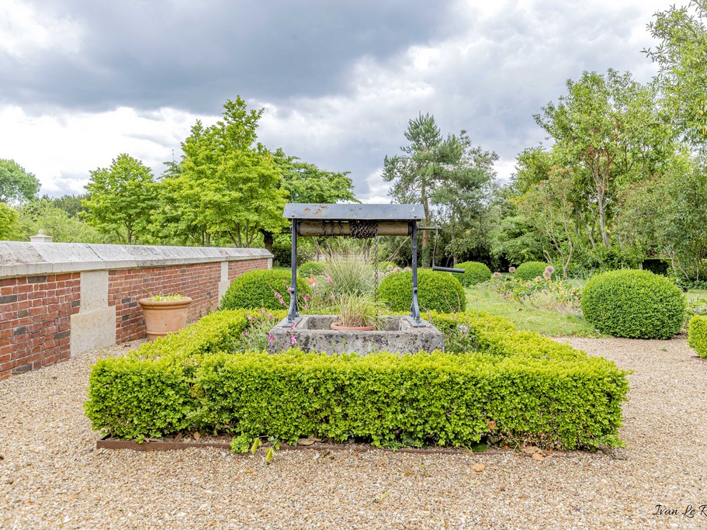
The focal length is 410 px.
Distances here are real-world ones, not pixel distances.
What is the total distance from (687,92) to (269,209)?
1137 cm

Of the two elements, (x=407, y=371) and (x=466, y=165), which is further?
(x=466, y=165)

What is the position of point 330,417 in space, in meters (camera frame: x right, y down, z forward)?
(-0.14, 0.96, 2.58)

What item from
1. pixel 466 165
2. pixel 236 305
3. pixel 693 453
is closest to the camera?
pixel 693 453

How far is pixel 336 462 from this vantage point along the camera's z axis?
243 cm

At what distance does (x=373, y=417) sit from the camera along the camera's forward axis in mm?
2576

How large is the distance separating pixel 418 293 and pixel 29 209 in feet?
116

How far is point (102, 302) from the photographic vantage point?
489 centimetres

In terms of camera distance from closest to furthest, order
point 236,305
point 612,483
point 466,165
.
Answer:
point 612,483 → point 236,305 → point 466,165

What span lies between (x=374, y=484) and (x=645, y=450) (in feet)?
6.17

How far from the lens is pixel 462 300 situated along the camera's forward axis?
6.01m

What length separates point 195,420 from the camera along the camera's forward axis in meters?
2.60

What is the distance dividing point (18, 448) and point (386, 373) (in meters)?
2.32

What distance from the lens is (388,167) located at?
22826 millimetres

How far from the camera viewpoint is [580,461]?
2489mm

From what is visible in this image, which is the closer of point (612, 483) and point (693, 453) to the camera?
point (612, 483)

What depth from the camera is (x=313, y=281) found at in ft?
23.5

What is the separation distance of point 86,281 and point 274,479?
3.64 m

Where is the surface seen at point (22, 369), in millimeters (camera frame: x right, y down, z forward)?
(-2982, 945, 3710)

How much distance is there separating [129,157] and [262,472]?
19.9 metres

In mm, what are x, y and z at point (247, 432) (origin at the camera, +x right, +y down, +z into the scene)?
(-670, 1057, 2592)

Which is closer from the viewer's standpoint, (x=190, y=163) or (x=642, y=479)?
(x=642, y=479)

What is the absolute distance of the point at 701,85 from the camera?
8618mm
